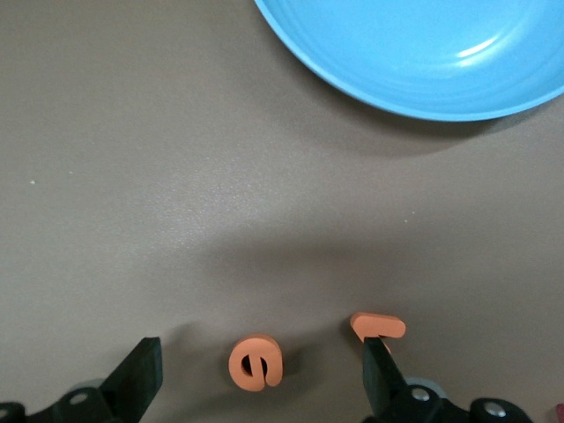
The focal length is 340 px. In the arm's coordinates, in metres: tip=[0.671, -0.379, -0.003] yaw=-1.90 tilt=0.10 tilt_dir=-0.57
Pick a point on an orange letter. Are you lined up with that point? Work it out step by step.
Orange letter: pixel (259, 347)
Where the gripper would land: (263, 344)
Gap right in the picture ≈ -0.002 m
Gap up in the picture ≈ -0.001 m
Picture right, in the arm's axes = (cos(yaw), sin(yaw)) = (cos(-1.90), sin(-1.90)) = (-0.323, -0.946)
Picture up, in the arm's axes = (-sin(yaw), cos(yaw)) = (0.946, -0.323)
Move = gap right × picture right + gap up × picture up = -0.002 × (-0.323, -0.946) + (-0.001) × (0.946, -0.323) = (0.000, 0.002) m
Target = tip + move = (0.671, -0.379) + (0.000, 0.002) = (0.671, -0.377) m
Length of the move = √(0.000² + 0.002²) = 0.002 m
Lined up (within 0.02 m)? 0.002 < 0.02, so yes
